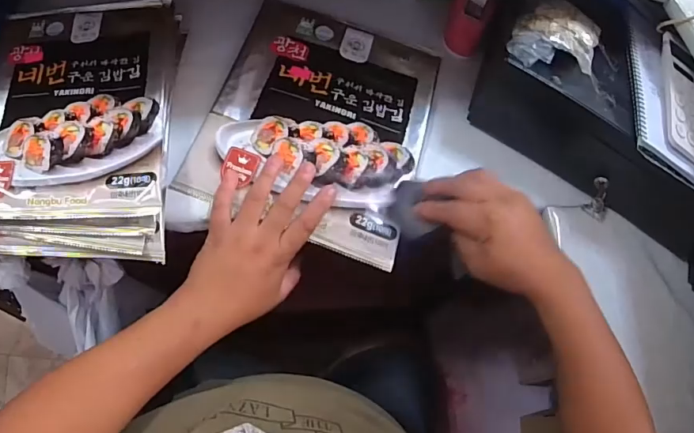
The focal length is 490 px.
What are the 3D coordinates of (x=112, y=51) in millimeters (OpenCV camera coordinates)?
(-233, -171, 436)

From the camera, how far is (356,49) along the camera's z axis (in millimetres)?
513

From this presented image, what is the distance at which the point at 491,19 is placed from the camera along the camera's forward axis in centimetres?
51.7

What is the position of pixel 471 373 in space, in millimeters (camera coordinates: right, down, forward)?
(236, 276, 829)

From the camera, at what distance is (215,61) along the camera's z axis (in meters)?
0.475

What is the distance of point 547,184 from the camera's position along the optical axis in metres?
0.505

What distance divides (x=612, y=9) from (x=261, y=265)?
20.07 inches

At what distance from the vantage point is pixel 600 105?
0.424 metres

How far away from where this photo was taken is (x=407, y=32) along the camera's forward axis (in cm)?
54.4

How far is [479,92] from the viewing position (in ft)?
1.667

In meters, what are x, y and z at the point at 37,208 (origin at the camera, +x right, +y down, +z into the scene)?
(-0.265, -0.005, 0.361)

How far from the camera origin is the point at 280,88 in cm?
47.7

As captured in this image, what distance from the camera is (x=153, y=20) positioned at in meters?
0.454
